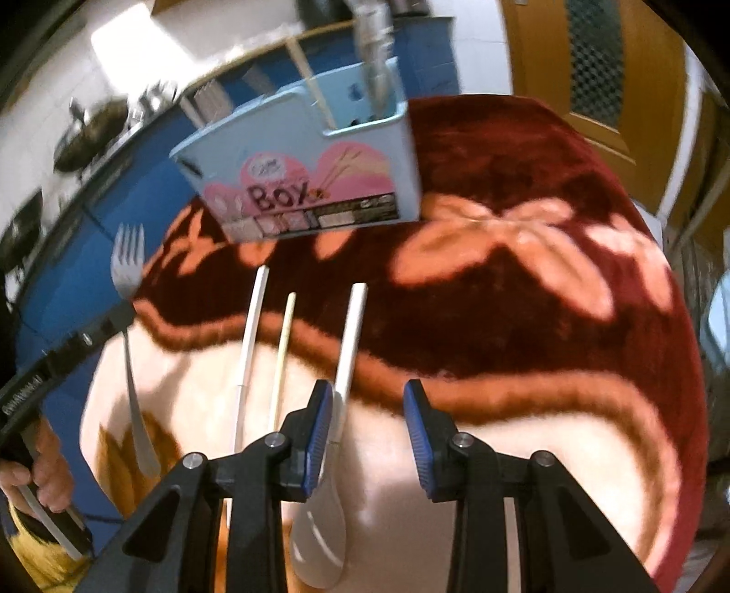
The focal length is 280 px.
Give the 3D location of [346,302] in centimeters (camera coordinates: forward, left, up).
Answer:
(16.6, 1.1, 0.8)

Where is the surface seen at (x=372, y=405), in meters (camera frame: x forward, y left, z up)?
(0.130, -0.003, -0.043)

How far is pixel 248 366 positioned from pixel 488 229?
0.578ft

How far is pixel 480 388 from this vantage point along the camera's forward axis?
11.9cm

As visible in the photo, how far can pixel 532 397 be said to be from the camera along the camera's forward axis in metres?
0.108

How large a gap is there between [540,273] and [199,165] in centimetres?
25.5

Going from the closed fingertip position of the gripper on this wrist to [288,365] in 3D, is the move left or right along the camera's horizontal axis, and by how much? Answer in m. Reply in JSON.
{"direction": "left", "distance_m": 0.045}

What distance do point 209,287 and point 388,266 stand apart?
15.8cm

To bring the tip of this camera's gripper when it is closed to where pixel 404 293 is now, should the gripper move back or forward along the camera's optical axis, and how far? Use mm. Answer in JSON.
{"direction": "forward", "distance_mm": 29}

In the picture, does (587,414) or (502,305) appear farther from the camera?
(502,305)

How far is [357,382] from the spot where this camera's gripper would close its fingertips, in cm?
1.1

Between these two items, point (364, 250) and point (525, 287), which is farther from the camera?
point (364, 250)

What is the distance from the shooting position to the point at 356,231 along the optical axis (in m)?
0.199

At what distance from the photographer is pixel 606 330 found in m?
0.109

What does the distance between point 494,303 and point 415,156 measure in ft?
0.589

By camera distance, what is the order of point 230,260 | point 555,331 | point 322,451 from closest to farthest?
point 322,451 → point 555,331 → point 230,260

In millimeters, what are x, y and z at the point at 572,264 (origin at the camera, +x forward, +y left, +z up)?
(134, -125, 32)

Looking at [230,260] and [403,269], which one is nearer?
[403,269]

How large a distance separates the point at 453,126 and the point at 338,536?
0.378 metres

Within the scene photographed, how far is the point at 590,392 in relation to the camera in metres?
0.098

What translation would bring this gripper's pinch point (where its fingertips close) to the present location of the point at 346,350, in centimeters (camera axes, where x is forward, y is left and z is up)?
(1.4, 1.1, 1.9)

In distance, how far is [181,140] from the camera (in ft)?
1.583

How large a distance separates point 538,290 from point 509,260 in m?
0.026

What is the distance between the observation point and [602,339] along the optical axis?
108 millimetres

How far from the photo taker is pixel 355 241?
0.194 meters

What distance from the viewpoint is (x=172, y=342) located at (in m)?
0.201

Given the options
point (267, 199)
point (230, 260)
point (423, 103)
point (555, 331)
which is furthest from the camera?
point (423, 103)
